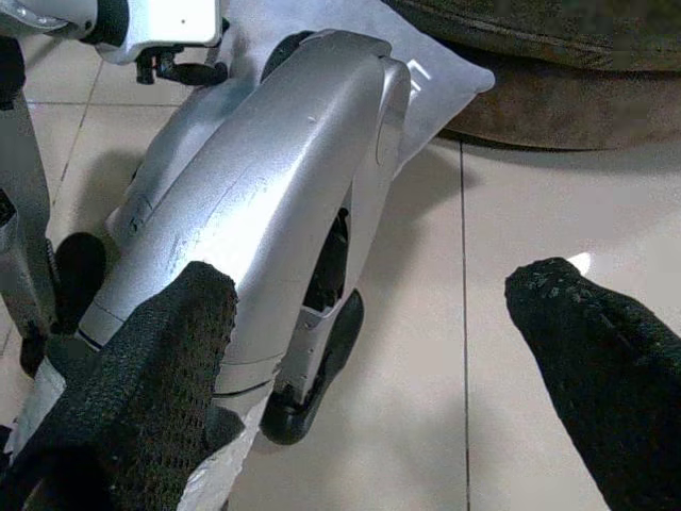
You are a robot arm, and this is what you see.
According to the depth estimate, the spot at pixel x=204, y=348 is 0.083 meters from the camera.
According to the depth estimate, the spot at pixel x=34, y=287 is 0.458 meters from the camera.
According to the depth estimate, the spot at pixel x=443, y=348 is 0.524 meters from the camera.
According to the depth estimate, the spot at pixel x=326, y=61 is 0.234 meters from the camera.
